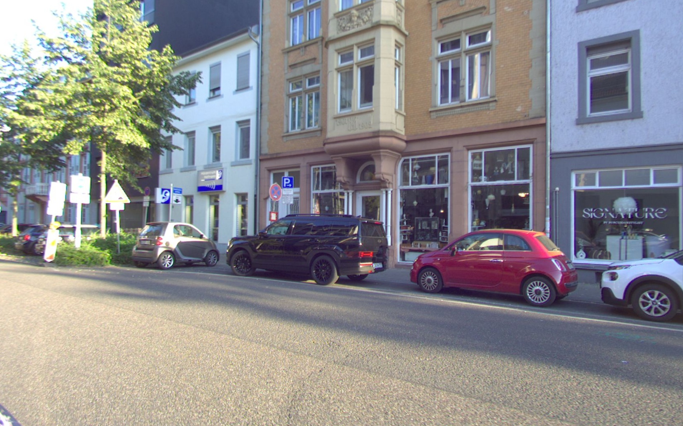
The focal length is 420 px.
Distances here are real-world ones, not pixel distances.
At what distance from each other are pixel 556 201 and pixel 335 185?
954cm

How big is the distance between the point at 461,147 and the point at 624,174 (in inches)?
173

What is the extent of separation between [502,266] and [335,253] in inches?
148

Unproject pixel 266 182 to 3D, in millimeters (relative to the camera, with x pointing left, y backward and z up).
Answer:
(3399, -18628, 1368)

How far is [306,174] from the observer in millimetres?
17229

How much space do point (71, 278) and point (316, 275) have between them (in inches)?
253

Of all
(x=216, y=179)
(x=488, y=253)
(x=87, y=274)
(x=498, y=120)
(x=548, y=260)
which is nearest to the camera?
(x=548, y=260)

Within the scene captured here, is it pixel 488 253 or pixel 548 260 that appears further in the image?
pixel 488 253

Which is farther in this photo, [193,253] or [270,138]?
[270,138]

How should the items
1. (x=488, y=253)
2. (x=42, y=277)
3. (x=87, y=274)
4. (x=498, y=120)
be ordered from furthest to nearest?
(x=498, y=120), (x=87, y=274), (x=42, y=277), (x=488, y=253)

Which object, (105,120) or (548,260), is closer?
(548,260)

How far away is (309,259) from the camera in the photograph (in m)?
10.4

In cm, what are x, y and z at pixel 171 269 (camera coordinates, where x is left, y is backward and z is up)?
(561, -1359, -183)

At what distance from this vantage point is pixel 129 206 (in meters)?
15.4

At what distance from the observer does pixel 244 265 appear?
1155 centimetres

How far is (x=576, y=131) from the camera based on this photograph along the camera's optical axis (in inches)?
457

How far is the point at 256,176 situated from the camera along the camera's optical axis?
1882 cm

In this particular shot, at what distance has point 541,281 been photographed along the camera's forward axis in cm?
811

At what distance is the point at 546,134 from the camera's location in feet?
39.5

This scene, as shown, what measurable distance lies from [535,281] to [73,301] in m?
8.62

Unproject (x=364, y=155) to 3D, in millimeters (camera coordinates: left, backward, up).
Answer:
(-789, -14643, 1958)

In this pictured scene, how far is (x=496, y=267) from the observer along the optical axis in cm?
863

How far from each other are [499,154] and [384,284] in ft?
26.0
